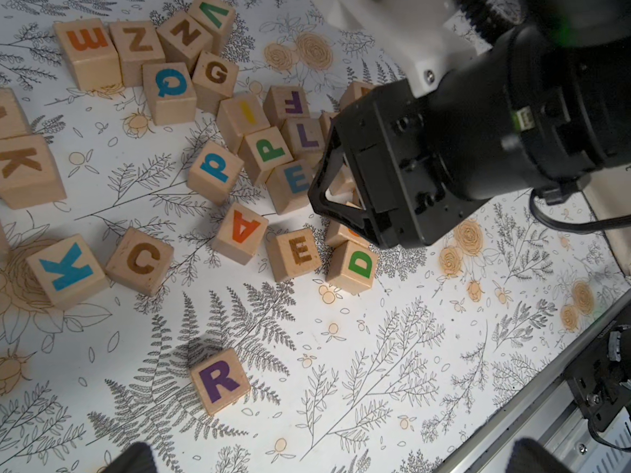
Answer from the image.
If I'm looking through this camera, how far away is the surface at x=14, y=413 (centimetres)? Roughly is fine. Maybe 21 cm.
Distance from the surface at x=99, y=40 to the surface at x=25, y=82 (centimetres)? Roughly is fine. Just about 6 cm.
distance camera the surface at x=25, y=82
[centimetres] Roughly is fine. Looks like 26 cm.
What depth does the camera see the surface at x=41, y=432 at (centimetres)? Roughly is fine. Roughly 21 cm from the viewpoint.
Find the depth of the surface at x=160, y=338. [centimetres] Roughly is fine. It's roughly 25 cm from the lens.
How far back from the lens is the surface at x=191, y=405 (centimetres)? Roughly is fine. Maybe 25 cm.
Need depth of the surface at x=13, y=241 from the camera. [centimetres] Roughly is fine. 24 cm from the camera.
How far from the camera would you say the surface at x=99, y=40 is (centimetres)? Roughly is fine. It's about 26 cm away.
